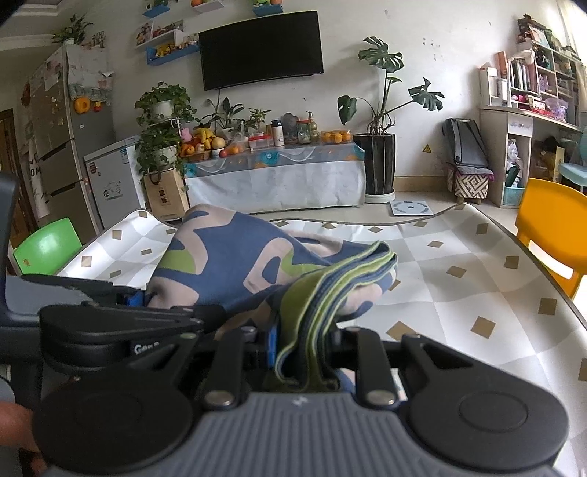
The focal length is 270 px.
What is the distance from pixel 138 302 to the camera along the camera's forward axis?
0.582 feet

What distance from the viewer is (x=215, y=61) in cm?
158.8

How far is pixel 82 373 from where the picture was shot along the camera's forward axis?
0.240ft

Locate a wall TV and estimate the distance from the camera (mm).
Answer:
(261,48), 1528 mm

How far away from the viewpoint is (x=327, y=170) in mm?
1677

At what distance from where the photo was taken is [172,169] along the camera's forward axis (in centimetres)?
165.1

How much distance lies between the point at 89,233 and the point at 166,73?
148.3 centimetres

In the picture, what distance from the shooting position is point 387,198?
1.774 m

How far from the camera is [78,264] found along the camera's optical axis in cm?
74.1

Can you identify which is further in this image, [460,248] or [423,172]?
[423,172]

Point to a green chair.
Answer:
(48, 250)

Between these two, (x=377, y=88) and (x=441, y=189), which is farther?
(x=441, y=189)

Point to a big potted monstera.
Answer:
[382, 110]

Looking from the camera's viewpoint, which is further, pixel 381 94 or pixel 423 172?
pixel 423 172

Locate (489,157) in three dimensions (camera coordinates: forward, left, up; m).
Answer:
(1.576, -1.404, 0.706)

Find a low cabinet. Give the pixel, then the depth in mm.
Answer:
(279,176), 1727 mm

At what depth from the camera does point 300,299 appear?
0.121 metres

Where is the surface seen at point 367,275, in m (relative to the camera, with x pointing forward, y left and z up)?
(0.140, -0.035, -0.012)

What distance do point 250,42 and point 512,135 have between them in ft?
6.486

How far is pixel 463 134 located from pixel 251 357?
2140mm

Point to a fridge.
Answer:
(70, 147)

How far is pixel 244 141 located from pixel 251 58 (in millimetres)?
643
